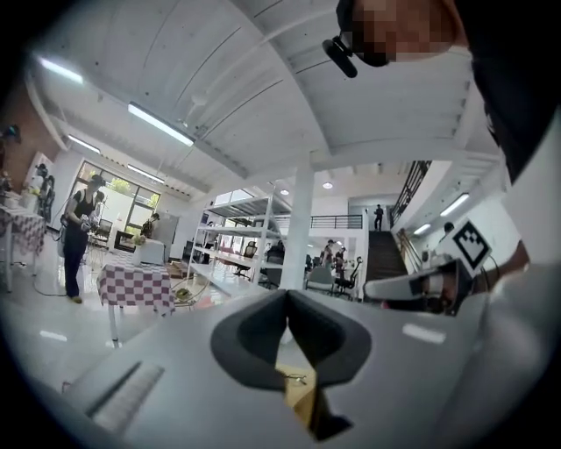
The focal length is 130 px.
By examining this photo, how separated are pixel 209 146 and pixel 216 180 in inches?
58.94

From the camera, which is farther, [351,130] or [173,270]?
[173,270]

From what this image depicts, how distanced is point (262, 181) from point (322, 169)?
4.333 ft

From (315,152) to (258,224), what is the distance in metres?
1.529

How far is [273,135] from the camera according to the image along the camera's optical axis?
1.861 m

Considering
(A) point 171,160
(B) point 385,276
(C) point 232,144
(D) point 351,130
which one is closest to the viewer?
(D) point 351,130

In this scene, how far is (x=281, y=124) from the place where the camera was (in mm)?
1638

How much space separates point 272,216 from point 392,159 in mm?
1908

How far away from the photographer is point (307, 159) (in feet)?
6.763

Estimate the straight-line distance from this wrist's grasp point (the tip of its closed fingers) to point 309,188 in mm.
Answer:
2029

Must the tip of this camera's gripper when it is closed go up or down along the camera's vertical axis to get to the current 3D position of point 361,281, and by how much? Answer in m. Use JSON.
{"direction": "down", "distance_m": 1.319}

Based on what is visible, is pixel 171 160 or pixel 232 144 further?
pixel 171 160

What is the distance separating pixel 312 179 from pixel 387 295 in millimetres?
2163

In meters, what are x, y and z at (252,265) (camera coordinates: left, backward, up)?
(0.358, -1.442, -0.473)

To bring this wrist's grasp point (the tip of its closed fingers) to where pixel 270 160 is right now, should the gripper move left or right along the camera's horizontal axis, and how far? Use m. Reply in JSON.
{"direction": "left", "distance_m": 0.267}

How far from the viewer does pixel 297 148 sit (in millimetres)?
2076

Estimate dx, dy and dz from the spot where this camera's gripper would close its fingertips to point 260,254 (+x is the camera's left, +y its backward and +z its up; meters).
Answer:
(0.255, -1.295, -0.285)

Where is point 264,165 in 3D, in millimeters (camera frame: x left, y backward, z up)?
(409, -2659, 1250)

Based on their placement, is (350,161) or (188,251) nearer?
(350,161)

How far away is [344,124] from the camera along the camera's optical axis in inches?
57.24

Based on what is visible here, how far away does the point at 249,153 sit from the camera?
2321 mm

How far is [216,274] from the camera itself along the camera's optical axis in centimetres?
210.2

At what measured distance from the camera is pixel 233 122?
164.5 centimetres

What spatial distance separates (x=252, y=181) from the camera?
9.441ft

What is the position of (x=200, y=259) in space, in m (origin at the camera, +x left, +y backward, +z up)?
(3.552, -4.997, -1.512)

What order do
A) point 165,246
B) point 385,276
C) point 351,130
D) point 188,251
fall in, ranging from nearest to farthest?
point 165,246, point 351,130, point 385,276, point 188,251

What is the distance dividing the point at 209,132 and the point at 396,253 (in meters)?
6.526
